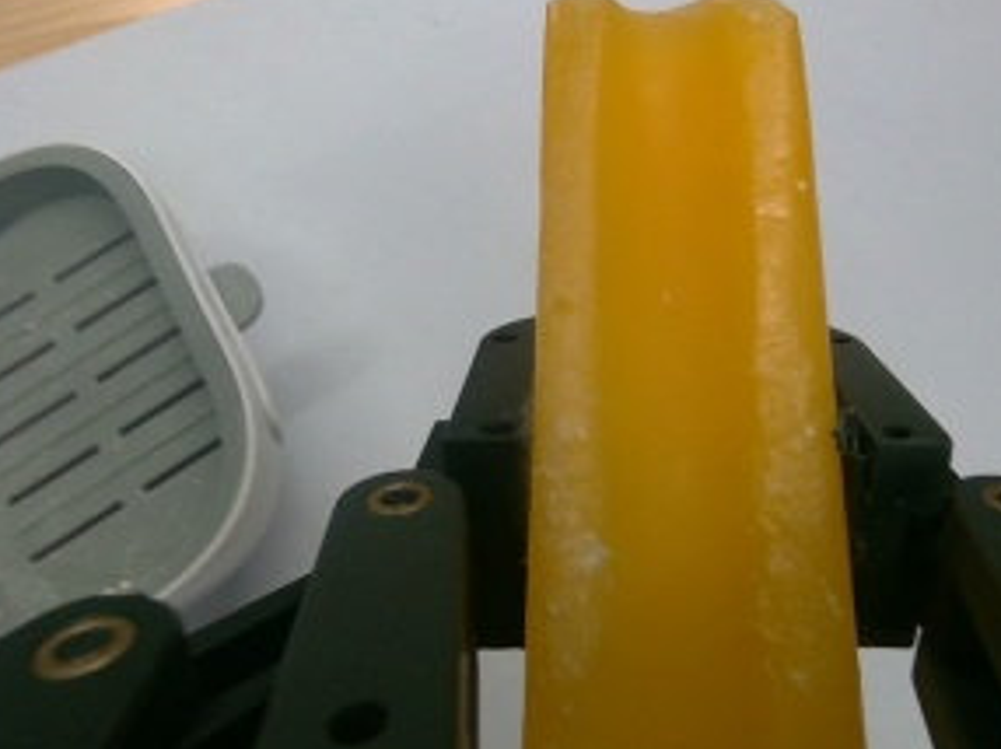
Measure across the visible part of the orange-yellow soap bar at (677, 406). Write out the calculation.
Physical span ≈ 3.2 cm
Opposite edges: (537, 406), (834, 406)
Apparent span = 834 − 537 = 297 px
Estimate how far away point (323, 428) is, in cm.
22.8
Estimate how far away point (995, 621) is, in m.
0.07
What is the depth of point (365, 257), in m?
0.25
